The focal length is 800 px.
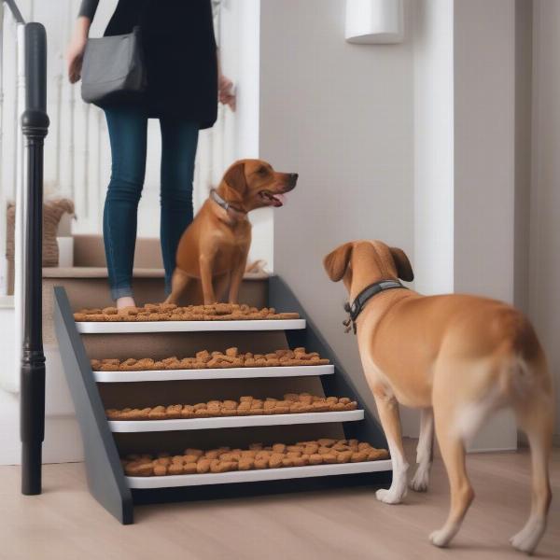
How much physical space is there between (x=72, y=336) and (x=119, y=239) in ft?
1.77

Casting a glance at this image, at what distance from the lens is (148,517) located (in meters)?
2.02

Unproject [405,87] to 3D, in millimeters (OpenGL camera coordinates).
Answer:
(512, 786, -3266)

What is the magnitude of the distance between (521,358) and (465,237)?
136 cm

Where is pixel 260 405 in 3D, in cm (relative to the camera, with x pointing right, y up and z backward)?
(-6, -38, -241)

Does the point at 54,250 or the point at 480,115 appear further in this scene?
the point at 54,250

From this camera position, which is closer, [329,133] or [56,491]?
[56,491]

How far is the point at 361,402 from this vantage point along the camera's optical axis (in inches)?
96.5

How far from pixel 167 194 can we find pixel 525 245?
1462 millimetres

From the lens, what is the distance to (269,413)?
234 cm

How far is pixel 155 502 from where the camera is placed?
2.12 m

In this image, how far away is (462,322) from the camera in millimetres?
1721

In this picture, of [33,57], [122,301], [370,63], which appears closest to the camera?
[33,57]

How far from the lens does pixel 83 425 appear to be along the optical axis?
2270 millimetres

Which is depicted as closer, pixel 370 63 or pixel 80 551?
pixel 80 551

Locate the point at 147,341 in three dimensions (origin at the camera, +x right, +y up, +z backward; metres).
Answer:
(-0.43, -0.20, -2.59)

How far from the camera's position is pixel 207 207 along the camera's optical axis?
283 centimetres

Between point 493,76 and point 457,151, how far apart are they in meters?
0.33

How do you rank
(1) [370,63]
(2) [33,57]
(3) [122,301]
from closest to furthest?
(2) [33,57], (3) [122,301], (1) [370,63]

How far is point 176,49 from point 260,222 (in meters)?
0.76

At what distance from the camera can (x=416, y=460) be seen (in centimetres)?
247

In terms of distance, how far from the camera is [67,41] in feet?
16.6

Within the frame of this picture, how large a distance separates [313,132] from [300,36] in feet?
1.25
